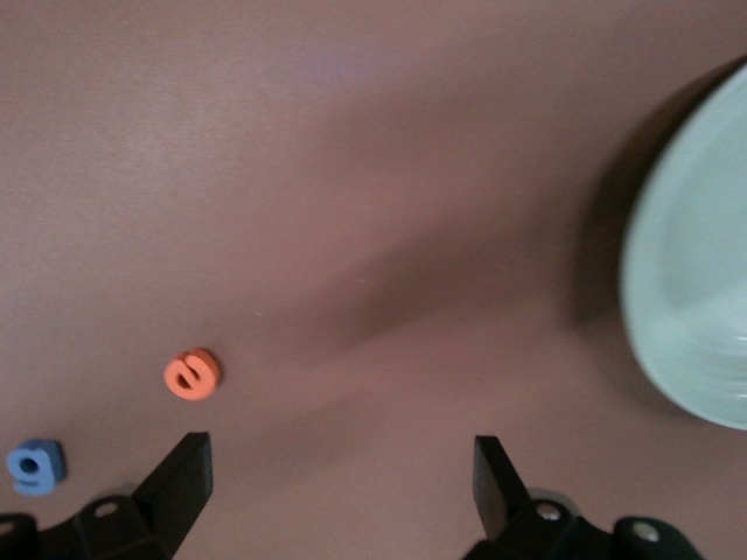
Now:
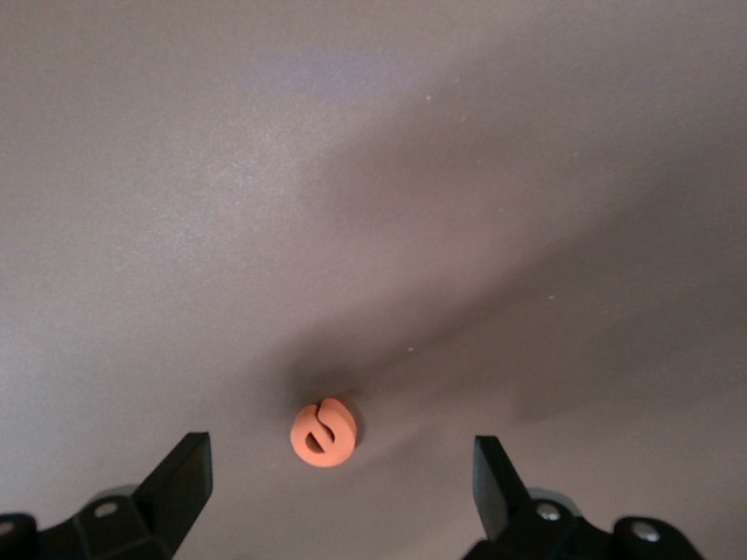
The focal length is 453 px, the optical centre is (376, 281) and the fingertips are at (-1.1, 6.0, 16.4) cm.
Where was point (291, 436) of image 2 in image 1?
[164, 375]
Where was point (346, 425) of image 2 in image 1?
[208, 369]
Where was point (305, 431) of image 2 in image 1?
[175, 372]
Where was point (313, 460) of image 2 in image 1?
[183, 394]
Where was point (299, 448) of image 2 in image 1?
[171, 384]
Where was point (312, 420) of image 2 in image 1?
[181, 364]
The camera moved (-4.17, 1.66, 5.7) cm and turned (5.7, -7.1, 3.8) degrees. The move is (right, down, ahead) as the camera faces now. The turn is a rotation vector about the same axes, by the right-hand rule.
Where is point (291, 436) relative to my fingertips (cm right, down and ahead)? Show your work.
In image 1: (164, 375)
Lens distortion: small
With the camera's turn undone = (164, 375) rotated by (-5.7, 7.1, -3.8) degrees = (232, 429)
Shift in x = 232 - 291 = -59 px
Pixels from centre = 232 - 376 = -144 px
Depth = (focal length * move right - pixels from centre * move ahead) / shift = (453 * (-4.17) - (-144) * 5.7) / (-59) = (-1889.01 - (-820.8)) / (-59) = -1068.21 / (-59) = 18.1 cm
Right of the camera = (x - centre x) * depth / focal length = (291 - 376) * 18.1 / 453 = -3.4 cm
Down from the camera = (y - centre y) * depth / focal length = (436 - 281) * 18.1 / 453 = 6.2 cm
From the fingertips = (right, down, depth) - fingertips = (-3.4, 6.2, 18.1) - (-1.1, 6.0, 16.4) = (-2.3, 0.2, 1.7) cm
Is that point where the fingertips would close? no
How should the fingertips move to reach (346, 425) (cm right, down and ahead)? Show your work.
In image 1: (208, 369)
Lens distortion: small
With the camera's turn undone = (208, 369) rotated by (-5.7, 7.1, -3.8) degrees = (273, 422)
Shift in x = 273 - 346 = -73 px
Pixels from centre = 273 - 376 = -103 px
Depth = (focal length * move right - pixels from centre * move ahead) / shift = (453 * (-4.17) - (-103) * 5.7) / (-73) = (-1889.01 - (-587.1)) / (-73) = -1301.91 / (-73) = 17.8 cm
Right of the camera = (x - centre x) * depth / focal length = (346 - 376) * 17.8 / 453 = -1.2 cm
Down from the camera = (y - centre y) * depth / focal length = (425 - 281) * 17.8 / 453 = 5.7 cm
From the fingertips = (right, down, depth) - fingertips = (-1.2, 5.7, 17.8) - (-1.1, 6.0, 16.4) = (-0.1, -0.3, 1.4) cm
Is that point where the fingertips would close? maybe
